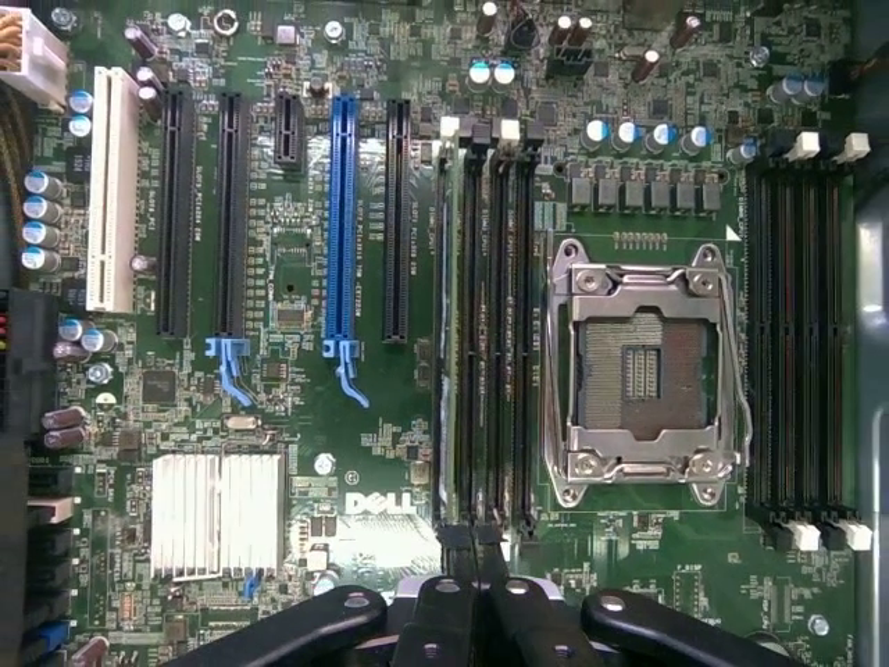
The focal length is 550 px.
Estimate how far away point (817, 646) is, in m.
0.22
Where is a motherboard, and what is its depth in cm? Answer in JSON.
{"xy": [406, 270], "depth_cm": 20.7}
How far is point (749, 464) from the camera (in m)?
0.21
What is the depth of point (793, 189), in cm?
21.6
